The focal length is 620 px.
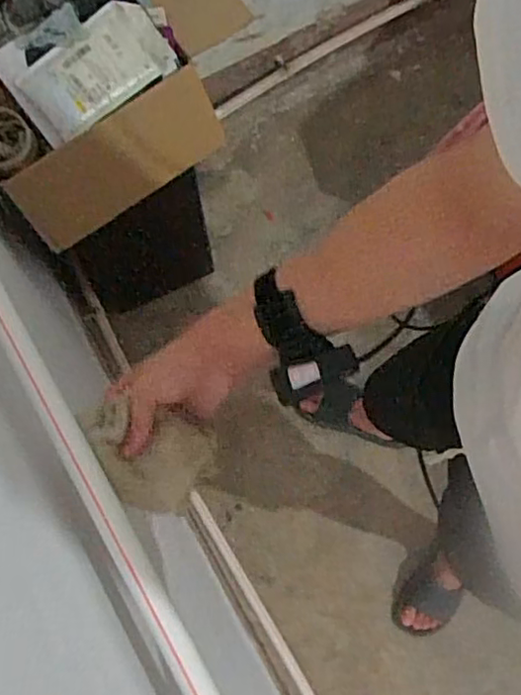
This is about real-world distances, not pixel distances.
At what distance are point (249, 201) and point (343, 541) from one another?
897mm

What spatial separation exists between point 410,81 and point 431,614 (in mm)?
1405

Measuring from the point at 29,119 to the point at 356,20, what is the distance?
974 mm

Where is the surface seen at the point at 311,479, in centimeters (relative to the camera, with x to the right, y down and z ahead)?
(12.2, 31.4, 144.1)

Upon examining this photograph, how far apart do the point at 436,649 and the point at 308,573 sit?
0.324 m

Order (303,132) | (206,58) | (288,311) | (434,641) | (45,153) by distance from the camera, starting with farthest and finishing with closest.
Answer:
(303,132), (206,58), (434,641), (45,153), (288,311)

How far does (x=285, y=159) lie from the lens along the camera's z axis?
1751mm

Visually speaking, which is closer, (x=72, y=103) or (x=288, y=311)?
(x=288, y=311)

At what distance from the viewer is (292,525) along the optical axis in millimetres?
1402

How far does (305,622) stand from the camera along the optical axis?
52.57 inches

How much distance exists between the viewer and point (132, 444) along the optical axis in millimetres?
530

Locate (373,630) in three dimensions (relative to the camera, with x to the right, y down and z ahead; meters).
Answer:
(0.252, 0.632, 1.331)

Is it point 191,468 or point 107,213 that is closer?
point 191,468

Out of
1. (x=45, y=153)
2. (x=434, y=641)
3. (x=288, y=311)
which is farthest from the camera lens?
(x=434, y=641)

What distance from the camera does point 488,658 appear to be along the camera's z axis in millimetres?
1292

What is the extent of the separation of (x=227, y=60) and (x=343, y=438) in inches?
35.91

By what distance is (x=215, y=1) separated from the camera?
1347 mm

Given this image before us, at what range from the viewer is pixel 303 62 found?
1592 mm

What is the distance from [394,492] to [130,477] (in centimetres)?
100.8

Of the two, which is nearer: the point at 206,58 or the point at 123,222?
the point at 123,222

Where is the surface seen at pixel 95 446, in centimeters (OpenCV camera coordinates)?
(-13.8, 8.3, 51.8)

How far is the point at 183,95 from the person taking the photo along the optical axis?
0.974m

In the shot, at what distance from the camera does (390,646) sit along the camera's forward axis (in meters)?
1.322
